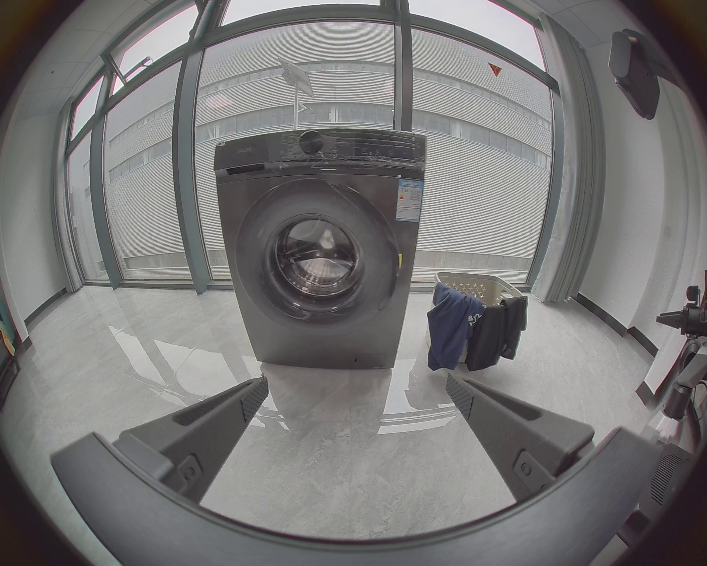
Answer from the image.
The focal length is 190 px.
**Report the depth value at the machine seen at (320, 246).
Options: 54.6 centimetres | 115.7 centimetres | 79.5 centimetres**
54.6 centimetres

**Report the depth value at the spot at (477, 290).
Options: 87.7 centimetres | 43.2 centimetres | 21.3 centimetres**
87.7 centimetres

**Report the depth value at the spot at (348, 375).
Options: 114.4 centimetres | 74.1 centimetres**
74.1 centimetres

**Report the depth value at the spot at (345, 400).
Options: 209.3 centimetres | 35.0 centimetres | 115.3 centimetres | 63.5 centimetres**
63.5 centimetres

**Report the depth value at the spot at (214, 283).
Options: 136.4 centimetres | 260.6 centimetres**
136.4 centimetres

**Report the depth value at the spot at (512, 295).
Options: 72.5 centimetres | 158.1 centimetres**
72.5 centimetres

